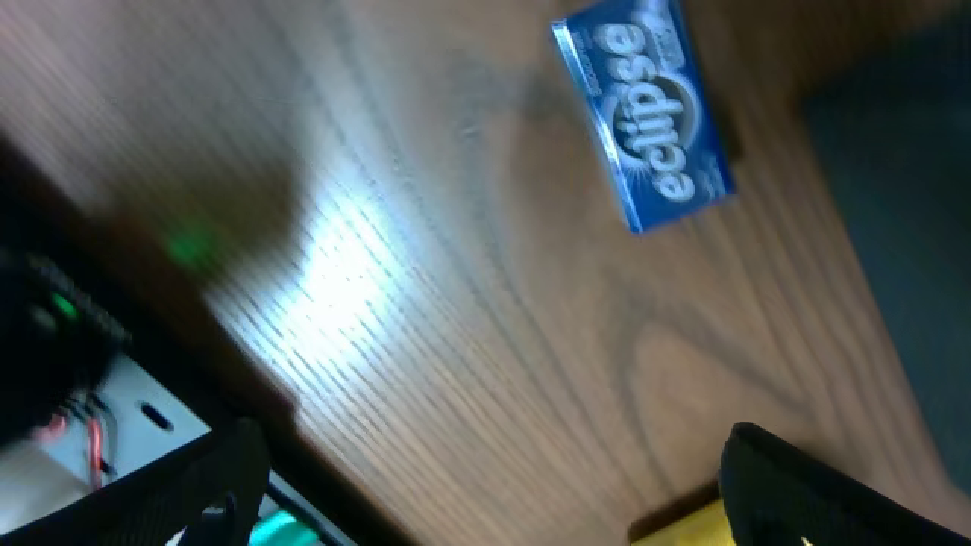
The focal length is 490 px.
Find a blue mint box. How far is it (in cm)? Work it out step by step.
Location: (622, 40)
Edges: (595, 127), (700, 86)
Size in the image = √((700 - 595)² + (127 - 86)²) = 113 px
True size ≈ 3.5 cm
Depth = focal length · true size / size in the image = 490 · 3.5 / 113 = 15.2 cm
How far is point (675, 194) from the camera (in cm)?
16.9
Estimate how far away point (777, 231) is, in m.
0.194
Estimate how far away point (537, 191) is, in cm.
19.2
